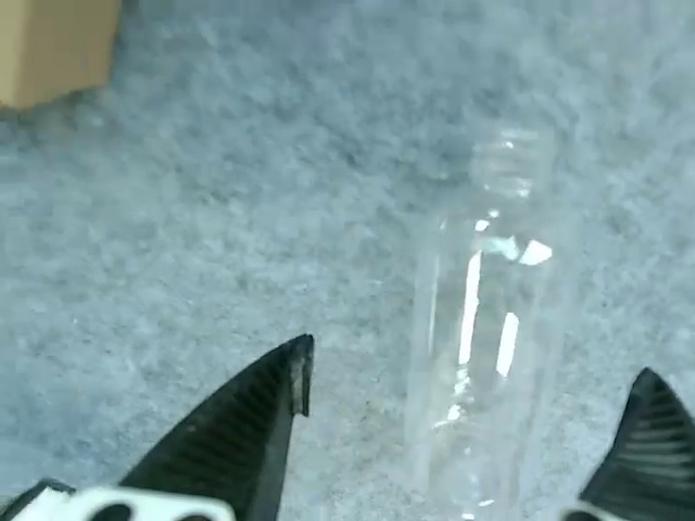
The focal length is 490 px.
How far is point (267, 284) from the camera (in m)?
0.159
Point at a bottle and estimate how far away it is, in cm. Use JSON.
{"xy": [493, 282], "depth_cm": 15.4}
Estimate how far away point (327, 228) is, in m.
0.149
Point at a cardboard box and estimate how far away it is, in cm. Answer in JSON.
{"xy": [57, 42], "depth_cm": 10.4}
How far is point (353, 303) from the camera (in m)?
0.160
